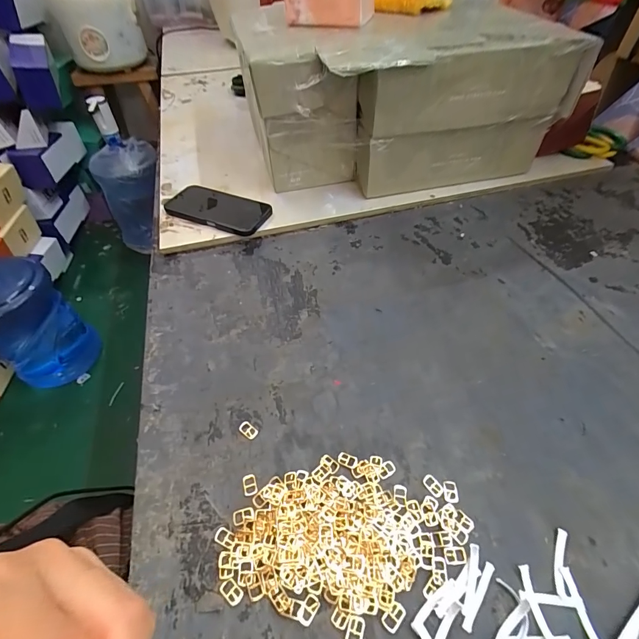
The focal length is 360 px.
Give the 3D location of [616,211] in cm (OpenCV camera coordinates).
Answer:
(47.7, -17.4, 57.2)

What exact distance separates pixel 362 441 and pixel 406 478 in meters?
0.052

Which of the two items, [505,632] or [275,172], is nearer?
[505,632]

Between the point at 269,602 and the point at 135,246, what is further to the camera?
the point at 135,246

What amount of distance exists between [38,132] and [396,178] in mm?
1468

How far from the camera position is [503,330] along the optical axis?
0.432m

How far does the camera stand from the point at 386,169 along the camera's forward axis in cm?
55.0

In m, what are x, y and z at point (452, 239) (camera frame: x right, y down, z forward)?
(0.204, -0.123, 0.544)

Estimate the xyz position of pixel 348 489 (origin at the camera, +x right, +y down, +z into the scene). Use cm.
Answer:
(2.6, 15.3, 32.0)

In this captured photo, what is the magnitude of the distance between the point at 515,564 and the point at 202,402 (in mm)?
317

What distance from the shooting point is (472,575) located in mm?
280

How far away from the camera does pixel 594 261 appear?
503 mm

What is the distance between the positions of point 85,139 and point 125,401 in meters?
1.432

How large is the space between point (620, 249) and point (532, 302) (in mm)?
190

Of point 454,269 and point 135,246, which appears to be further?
point 135,246

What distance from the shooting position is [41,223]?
1.381m

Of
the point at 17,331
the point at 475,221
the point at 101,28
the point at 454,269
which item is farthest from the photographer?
the point at 101,28

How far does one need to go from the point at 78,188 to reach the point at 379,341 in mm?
1883

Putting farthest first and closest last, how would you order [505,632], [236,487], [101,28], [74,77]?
[74,77] > [101,28] > [236,487] > [505,632]

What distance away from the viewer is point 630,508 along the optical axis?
1.018 feet

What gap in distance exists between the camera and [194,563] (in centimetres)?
28.8

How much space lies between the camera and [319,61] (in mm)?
449

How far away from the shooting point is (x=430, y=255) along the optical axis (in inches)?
20.42
